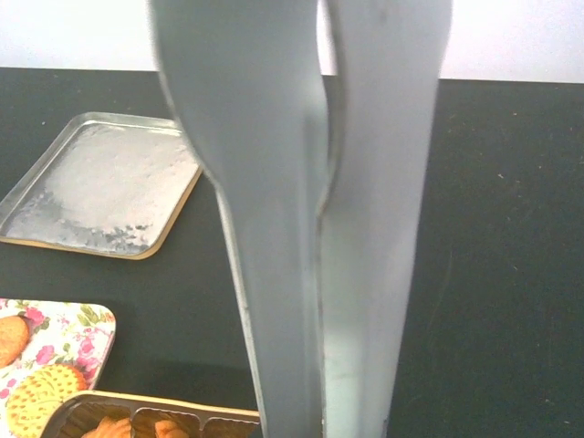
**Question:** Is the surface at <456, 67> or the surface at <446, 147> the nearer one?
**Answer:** the surface at <446, 147>

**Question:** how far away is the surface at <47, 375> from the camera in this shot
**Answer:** 11.3 in

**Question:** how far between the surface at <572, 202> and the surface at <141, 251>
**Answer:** 15.8 in

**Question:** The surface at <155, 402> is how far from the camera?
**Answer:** 9.0 in

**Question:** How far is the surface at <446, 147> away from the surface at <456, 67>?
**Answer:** 6.0 in

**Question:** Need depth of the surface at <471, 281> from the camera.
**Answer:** 12.4 in

